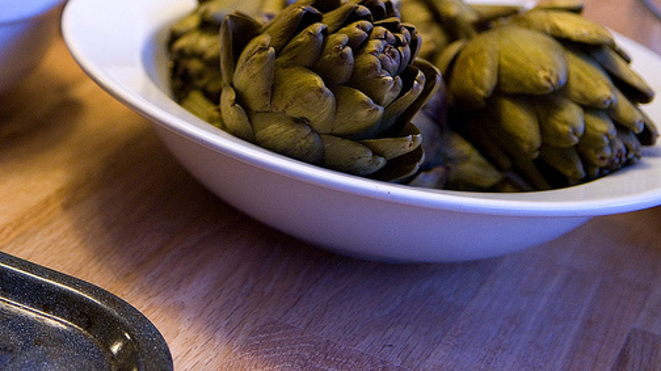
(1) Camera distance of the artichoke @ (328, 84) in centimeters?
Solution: 60.5
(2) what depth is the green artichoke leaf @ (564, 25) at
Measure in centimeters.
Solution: 66.3
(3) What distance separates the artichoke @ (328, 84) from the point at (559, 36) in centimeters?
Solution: 12.2
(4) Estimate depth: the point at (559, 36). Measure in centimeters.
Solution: 66.1
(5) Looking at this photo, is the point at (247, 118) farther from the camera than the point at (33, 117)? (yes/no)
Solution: no
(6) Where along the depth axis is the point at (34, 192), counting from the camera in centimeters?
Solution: 68.2
